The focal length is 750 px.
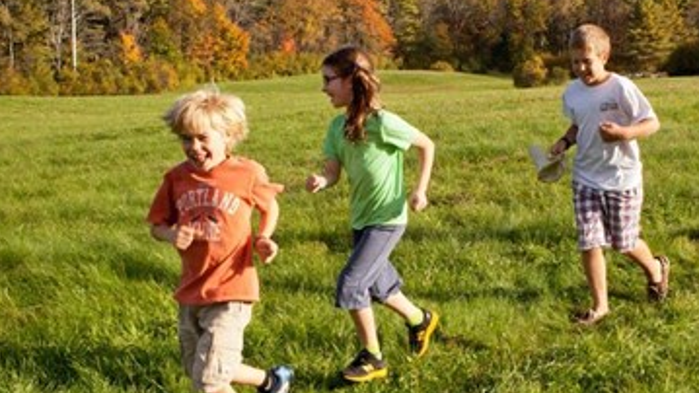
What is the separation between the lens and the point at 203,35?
7604 centimetres

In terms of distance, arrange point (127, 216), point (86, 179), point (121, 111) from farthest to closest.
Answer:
point (121, 111) → point (86, 179) → point (127, 216)

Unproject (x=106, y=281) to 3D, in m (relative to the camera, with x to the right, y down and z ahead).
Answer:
(-1.86, 0.65, 6.05)

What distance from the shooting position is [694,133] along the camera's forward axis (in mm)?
12303

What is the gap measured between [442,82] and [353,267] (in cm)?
5767

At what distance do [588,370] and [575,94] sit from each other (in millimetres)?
2122

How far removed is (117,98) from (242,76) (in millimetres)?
27693

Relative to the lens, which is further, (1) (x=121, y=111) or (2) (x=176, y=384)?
(1) (x=121, y=111)

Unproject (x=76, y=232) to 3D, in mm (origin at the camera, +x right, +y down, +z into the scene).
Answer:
(-2898, 379, 8424)

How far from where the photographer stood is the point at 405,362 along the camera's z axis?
4588mm

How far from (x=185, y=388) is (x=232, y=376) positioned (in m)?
0.85

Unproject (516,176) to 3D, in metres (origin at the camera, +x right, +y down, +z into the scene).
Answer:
(2.23, -0.27, 9.78)

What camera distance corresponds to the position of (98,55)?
72333 millimetres

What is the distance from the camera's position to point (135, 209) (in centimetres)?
977

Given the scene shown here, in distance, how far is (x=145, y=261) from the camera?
657 centimetres

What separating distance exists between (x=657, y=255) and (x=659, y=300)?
0.90 meters

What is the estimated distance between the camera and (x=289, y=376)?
4034mm

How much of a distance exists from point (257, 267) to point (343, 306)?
2192 millimetres

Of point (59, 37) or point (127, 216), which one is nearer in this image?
point (127, 216)

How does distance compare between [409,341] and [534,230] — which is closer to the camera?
[409,341]

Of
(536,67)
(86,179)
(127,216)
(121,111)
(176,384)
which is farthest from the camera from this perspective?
(536,67)

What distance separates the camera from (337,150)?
470 centimetres

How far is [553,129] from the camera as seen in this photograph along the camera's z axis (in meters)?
13.4
